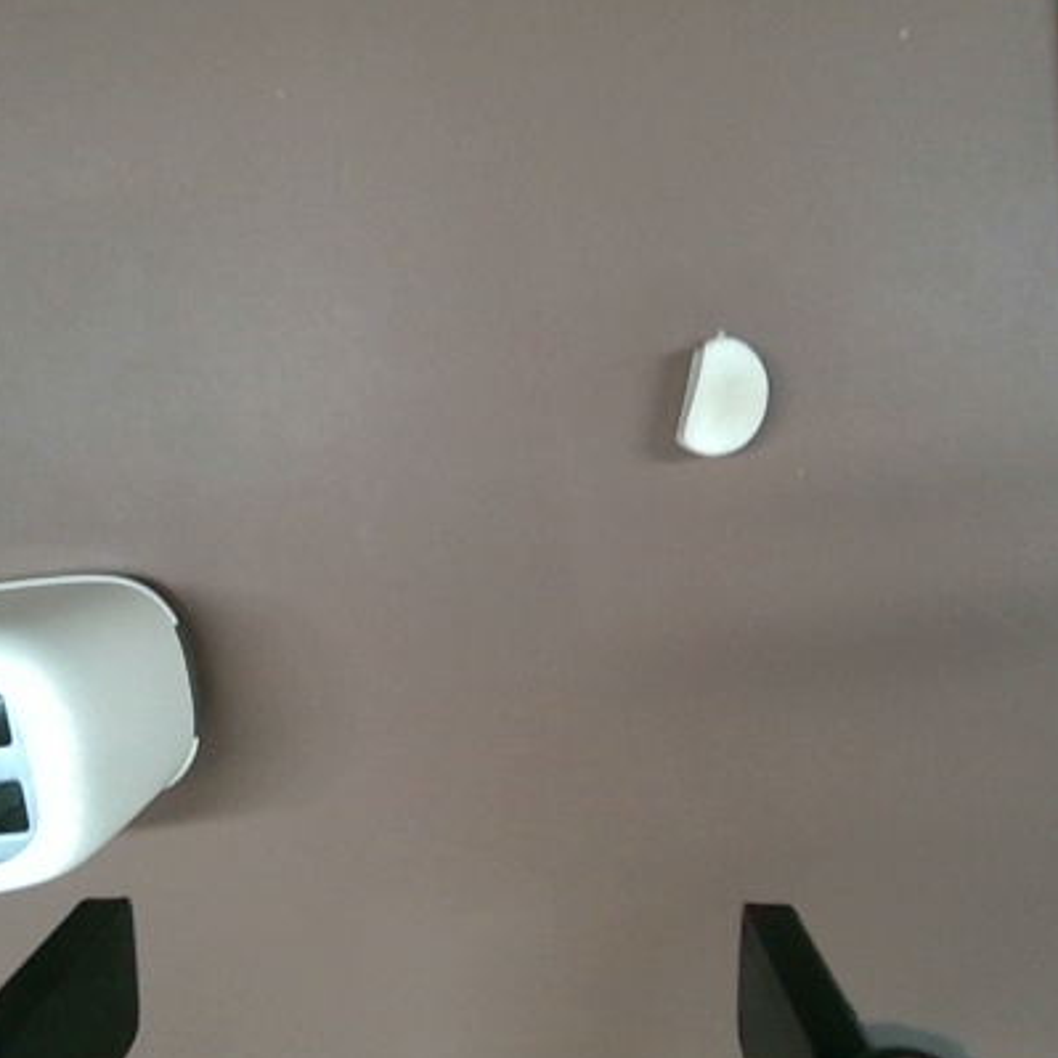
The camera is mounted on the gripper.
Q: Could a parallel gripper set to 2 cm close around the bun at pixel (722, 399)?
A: no
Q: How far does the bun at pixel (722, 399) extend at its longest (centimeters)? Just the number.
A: 6.4
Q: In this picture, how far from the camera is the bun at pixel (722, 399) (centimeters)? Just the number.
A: 56.2
